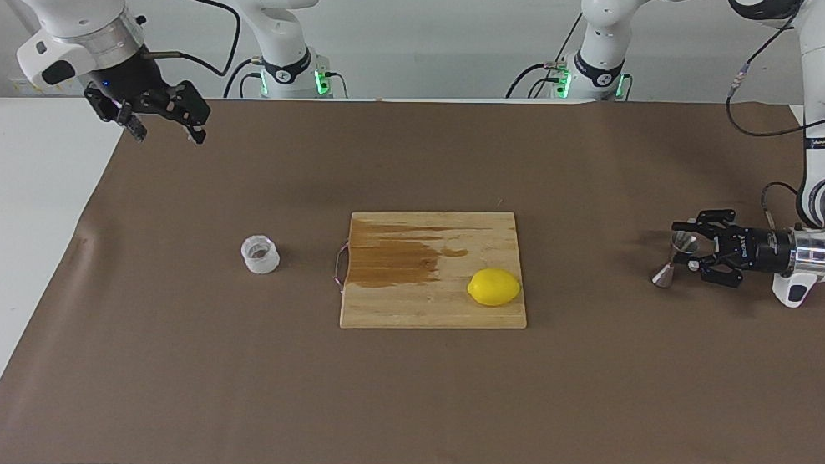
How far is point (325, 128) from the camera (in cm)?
119.9
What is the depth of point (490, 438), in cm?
80.5
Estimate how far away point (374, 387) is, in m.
0.849
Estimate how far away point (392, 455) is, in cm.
79.0
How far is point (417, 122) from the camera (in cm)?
121.0
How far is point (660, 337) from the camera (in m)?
0.903
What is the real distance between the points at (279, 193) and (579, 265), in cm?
63.2
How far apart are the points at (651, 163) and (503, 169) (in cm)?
33.1
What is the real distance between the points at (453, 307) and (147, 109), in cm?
57.2
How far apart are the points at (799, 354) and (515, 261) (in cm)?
51.2
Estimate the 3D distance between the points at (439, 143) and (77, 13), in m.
0.749
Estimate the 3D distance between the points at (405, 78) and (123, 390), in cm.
145.6
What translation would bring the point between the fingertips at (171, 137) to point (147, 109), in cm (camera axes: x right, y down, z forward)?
0.9, -2.8, -7.9
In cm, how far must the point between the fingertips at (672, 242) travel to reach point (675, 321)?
14.5
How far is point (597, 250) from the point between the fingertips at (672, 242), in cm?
14.7
